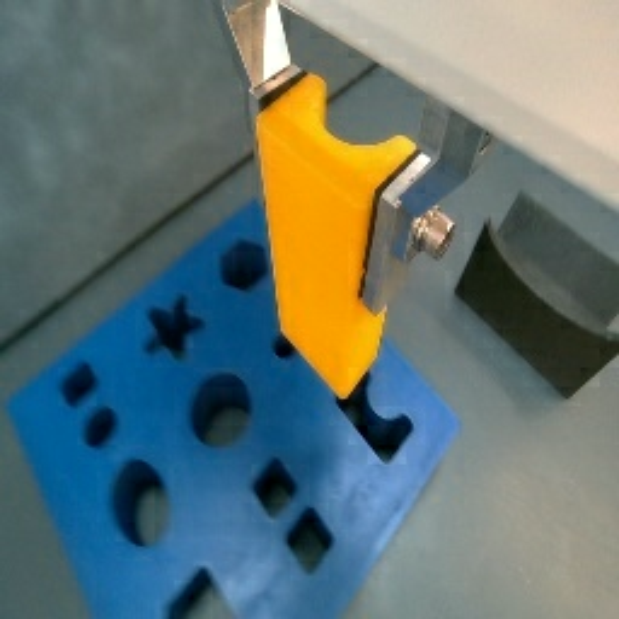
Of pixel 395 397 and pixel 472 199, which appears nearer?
pixel 395 397

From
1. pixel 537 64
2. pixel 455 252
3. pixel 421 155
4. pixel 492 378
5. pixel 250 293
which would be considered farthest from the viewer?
pixel 455 252

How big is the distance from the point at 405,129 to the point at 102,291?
374 millimetres

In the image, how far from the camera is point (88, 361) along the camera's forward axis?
0.906ft

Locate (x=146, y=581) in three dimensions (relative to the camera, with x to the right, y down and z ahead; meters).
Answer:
(-0.090, 0.117, 0.217)

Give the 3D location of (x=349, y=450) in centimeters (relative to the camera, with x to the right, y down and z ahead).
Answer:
(3.1, 6.9, 25.1)

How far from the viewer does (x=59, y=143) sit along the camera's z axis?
338 mm

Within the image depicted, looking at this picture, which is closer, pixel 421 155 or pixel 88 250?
pixel 421 155

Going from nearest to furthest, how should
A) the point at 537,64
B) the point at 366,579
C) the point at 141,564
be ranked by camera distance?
1. the point at 537,64
2. the point at 141,564
3. the point at 366,579

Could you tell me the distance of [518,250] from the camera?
38.6 centimetres

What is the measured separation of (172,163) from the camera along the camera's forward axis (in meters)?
0.394

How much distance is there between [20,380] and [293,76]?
12.71 inches

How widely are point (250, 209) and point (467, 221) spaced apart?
237mm

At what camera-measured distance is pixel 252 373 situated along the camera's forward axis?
0.898 feet

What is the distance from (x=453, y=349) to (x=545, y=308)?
76 millimetres

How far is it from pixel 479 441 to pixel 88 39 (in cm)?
43.2

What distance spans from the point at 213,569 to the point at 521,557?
0.216 meters

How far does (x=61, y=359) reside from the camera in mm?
277

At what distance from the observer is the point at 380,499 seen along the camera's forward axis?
9.39 inches

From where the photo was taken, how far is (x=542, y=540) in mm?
275

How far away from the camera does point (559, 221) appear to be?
1.189 feet

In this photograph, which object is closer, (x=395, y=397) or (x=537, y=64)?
(x=537, y=64)

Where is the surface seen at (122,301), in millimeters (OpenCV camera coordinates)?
(-171, -8, 358)
